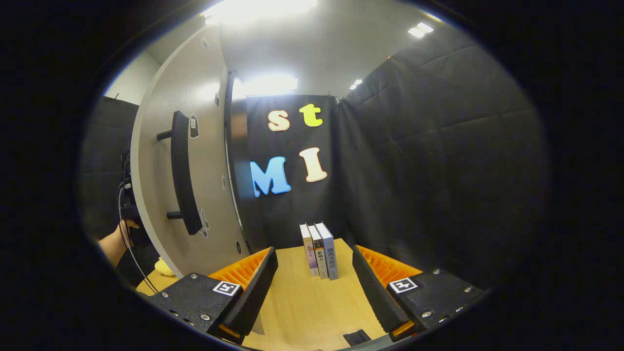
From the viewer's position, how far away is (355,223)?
43.54 inches

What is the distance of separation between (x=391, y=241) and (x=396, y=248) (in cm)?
6.5

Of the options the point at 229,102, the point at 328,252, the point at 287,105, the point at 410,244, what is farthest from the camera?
the point at 287,105

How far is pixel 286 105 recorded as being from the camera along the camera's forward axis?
4.325ft

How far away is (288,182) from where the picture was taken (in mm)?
1194

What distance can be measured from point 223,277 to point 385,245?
1.006m

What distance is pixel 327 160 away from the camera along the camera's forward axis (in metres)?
1.286

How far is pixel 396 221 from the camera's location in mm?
790

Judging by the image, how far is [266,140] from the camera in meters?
1.210

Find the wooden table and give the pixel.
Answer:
(302, 302)

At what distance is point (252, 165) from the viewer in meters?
1.150

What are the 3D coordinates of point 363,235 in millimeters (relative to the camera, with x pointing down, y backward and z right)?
(460, -1029, 371)

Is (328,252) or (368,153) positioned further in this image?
(368,153)

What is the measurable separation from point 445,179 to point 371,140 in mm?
612

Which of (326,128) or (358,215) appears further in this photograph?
(326,128)

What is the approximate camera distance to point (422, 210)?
0.615 m

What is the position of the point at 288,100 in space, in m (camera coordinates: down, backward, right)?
(-0.875, -1.340, -0.233)

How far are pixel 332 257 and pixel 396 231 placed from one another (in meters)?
0.501
